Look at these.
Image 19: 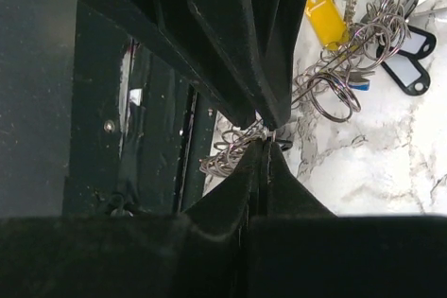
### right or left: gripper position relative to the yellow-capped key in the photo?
Left.

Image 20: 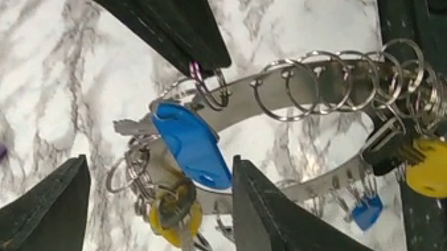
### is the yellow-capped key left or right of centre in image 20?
Right.

